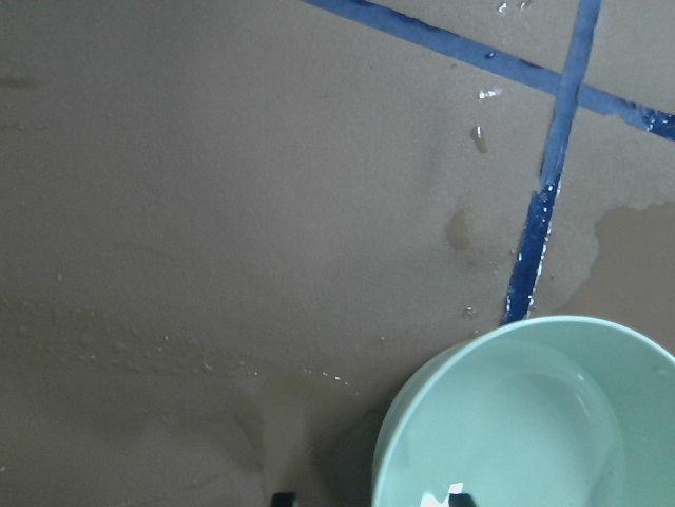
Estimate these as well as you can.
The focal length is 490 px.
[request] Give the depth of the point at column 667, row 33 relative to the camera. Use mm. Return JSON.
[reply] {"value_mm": 214}
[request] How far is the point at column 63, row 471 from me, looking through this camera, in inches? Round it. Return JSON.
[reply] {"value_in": 6}
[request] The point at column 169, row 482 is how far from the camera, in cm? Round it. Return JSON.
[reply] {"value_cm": 17}
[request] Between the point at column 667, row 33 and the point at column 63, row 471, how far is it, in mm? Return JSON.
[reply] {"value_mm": 296}
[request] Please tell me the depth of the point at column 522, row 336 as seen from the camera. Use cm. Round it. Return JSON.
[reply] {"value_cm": 18}
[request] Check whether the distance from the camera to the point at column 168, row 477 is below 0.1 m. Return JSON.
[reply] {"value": false}
